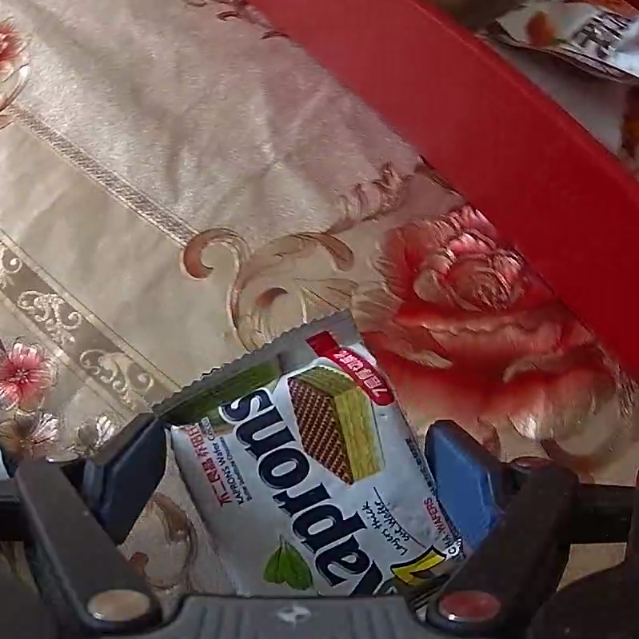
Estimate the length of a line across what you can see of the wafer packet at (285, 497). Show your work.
Actual span ~ 5.2 cm
Endpoints: (210, 533), (413, 438)
Span in the image = sqrt((413 - 210)**2 + (533 - 438)**2) = 224 px
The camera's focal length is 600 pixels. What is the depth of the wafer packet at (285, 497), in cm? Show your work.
Distance = focal length * actual span / span in the image = 600 * 5.2 / 224 = 13.9 cm
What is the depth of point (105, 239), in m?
0.218
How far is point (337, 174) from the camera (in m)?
0.229
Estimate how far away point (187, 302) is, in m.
0.208
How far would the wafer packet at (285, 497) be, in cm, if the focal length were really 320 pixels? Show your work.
Distance = focal length * actual span / span in the image = 320 * 5.2 / 224 = 7.4 cm
